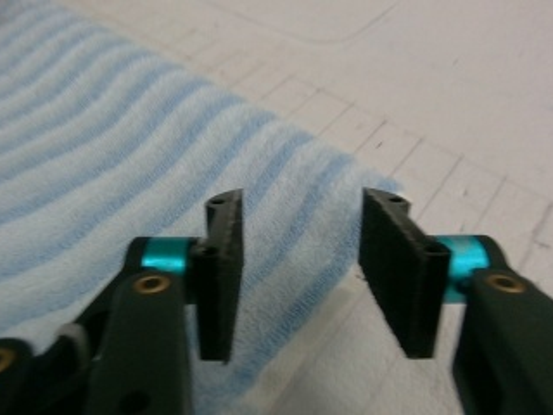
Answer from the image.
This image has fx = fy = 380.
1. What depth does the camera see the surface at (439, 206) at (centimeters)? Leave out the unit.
15.7
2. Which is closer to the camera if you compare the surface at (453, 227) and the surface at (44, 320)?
surface at (44, 320)
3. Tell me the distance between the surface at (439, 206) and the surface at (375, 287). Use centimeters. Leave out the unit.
7.8
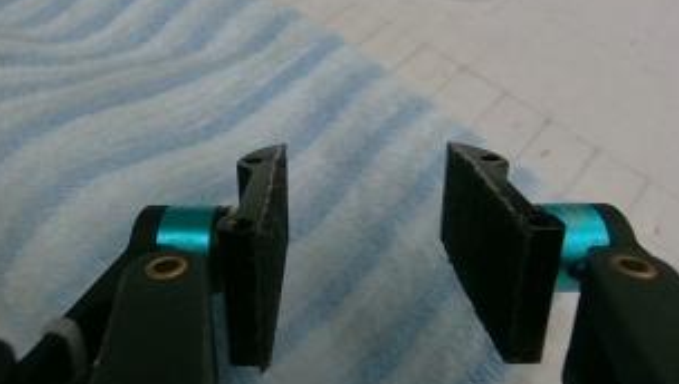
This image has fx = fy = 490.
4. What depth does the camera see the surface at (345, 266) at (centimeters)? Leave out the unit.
14.4
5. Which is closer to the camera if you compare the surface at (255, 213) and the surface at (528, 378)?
surface at (255, 213)
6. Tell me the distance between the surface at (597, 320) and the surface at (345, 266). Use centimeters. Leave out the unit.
8.4
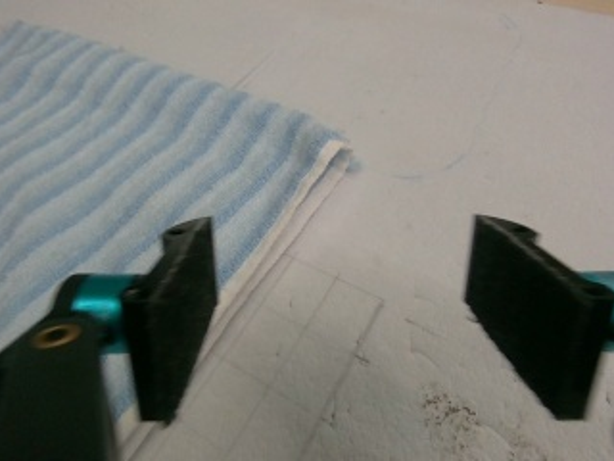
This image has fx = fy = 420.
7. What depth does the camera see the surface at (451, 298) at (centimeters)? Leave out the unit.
15.6
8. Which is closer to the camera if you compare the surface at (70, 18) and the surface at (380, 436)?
surface at (380, 436)
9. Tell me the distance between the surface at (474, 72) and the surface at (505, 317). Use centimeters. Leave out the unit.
19.5
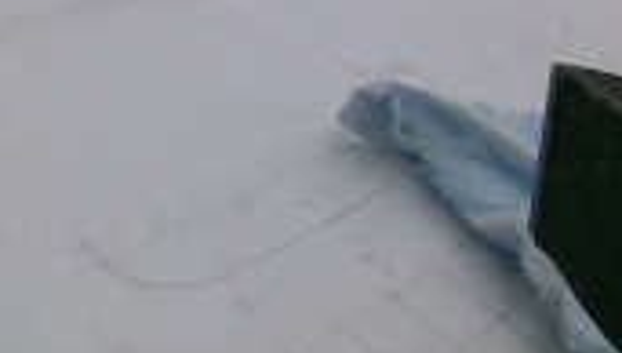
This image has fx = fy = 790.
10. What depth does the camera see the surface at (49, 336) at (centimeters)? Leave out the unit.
20.5
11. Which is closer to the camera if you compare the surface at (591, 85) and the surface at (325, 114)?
surface at (591, 85)
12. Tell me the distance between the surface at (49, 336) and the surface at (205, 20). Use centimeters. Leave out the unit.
18.4
